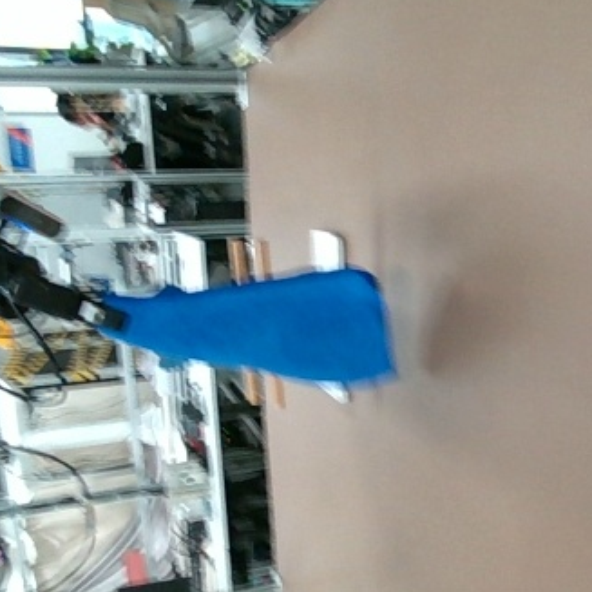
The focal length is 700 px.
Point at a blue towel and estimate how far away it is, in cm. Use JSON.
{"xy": [310, 326], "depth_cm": 74.2}
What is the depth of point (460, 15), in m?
0.631
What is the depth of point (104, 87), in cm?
133.8
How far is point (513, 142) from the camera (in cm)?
57.4
